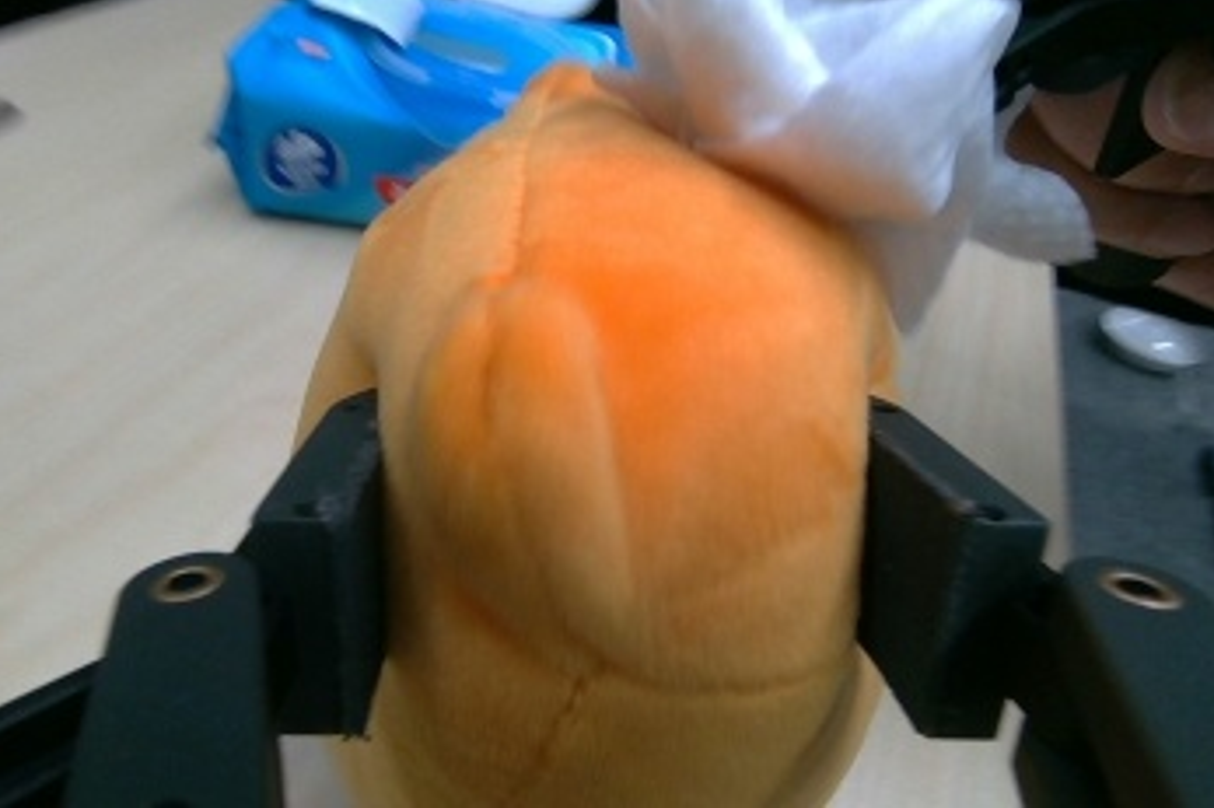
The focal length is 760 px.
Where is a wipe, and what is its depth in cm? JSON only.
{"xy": [813, 71], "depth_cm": 8.3}
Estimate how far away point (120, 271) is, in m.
0.30
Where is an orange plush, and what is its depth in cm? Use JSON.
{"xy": [610, 327], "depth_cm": 7.3}
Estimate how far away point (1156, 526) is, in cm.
108.5
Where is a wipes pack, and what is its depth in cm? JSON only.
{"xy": [379, 64], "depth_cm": 30.9}
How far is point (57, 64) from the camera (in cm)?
43.8
